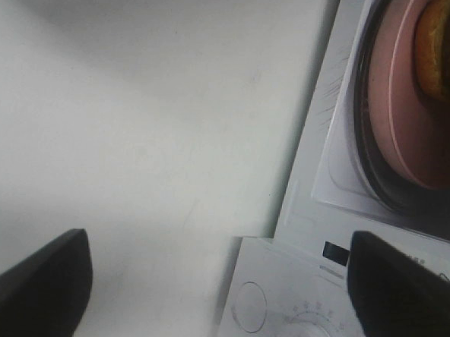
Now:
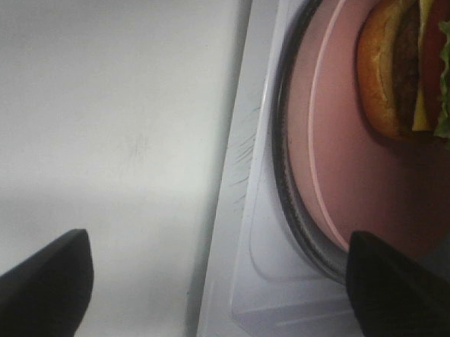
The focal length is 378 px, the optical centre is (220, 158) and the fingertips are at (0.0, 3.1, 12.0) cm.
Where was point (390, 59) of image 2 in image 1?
[442, 35]
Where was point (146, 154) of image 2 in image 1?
[259, 83]
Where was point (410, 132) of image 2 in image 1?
[449, 91]
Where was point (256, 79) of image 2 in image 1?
[347, 37]
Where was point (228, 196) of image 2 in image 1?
[315, 121]
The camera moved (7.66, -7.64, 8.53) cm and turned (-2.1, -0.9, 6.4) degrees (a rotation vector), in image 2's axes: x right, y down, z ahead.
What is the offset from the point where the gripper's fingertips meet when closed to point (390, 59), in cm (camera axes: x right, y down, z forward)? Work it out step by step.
In image 1: (442, 35)
Lens distortion: small
With the camera's turn undone = (442, 35) rotated by (2.1, 0.9, -6.4) degrees = (437, -7)
Parallax in y = -7 - 59 = -66 px
Pixels from centre = -7 - 158 = -165 px
Depth = (focal length * move down - pixels from centre * move ahead) / parallax = (378 * (-7.64) - (-165) * 8.53) / (-66) = (-2887.92 - (-1407.45)) / (-66) = -1480.47 / (-66) = 22.4 cm
Right of the camera ~ 9.9 cm
Down from the camera ~ -5.8 cm
Offset = (right, down, depth) - fingertips = (9.9, -5.8, 22.4) - (0.0, 3.1, 12.0) = (9.9, -8.9, 10.4) cm
Is that point where the fingertips would close? no
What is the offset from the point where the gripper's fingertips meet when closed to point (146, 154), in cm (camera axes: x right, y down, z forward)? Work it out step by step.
In image 1: (259, 83)
Lens distortion: small
With the camera's turn undone = (259, 83) rotated by (2.1, 0.9, -6.4) degrees = (256, 64)
Parallax in x = 256 - 146 = 110 px
Pixels from centre = 256 - 220 = 36 px
Depth = (focal length * move right - pixels from centre * move ahead) / parallax = (378 * 7.66 - 36 * 8.53) / 110 = (2895.48 - 307.08) / 110 = 2588.4 / 110 = 23.5 cm
Right of the camera = (x - centre x) * depth / focal length = (146 - 220) * 23.5 / 378 = -4.6 cm
Down from the camera = (y - centre y) * depth / focal length = (154 - 158) * 23.5 / 378 = -0.2 cm
Offset = (right, down, depth) - fingertips = (-4.6, -0.2, 23.5) - (0.0, 3.1, 12.0) = (-4.6, -3.3, 11.5) cm
Is that point where the fingertips would close? no
